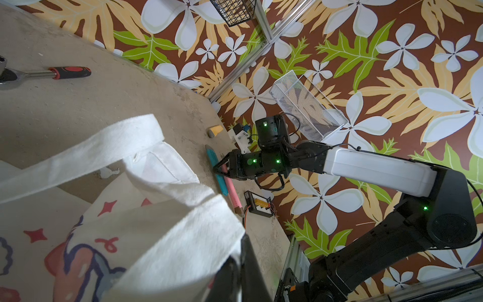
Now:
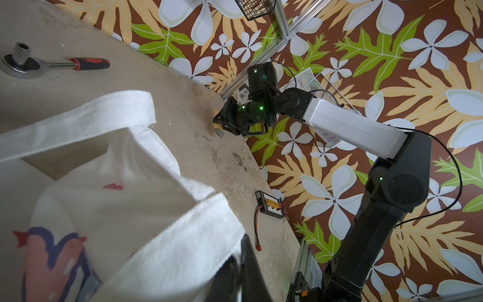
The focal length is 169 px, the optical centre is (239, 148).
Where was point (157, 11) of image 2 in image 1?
[139, 18]
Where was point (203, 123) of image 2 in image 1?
[190, 127]
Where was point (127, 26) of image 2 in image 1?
[109, 34]
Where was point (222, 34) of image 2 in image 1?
[206, 39]
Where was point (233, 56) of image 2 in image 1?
[219, 60]
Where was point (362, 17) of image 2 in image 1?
[340, 22]
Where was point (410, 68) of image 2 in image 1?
[385, 68]
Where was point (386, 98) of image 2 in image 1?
[364, 97]
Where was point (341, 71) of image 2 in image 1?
[323, 73]
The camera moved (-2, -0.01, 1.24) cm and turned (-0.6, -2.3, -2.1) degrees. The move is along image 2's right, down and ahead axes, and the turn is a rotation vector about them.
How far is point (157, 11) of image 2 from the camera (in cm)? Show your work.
Same point in image 1: (139, 18)
Lens distortion: small, but non-square pixels can throw off triangulation
Depth by eye: about 44.7 cm
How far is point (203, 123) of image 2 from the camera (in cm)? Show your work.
Same point in image 1: (190, 127)
Lens distortion: small
With the camera's turn undone = (190, 127) rotated by (0.6, 2.3, 2.1) degrees = (198, 124)
Parallax in x = 198 - 203 = -5 px, too small to triangulate
Depth by eye: about 54.5 cm
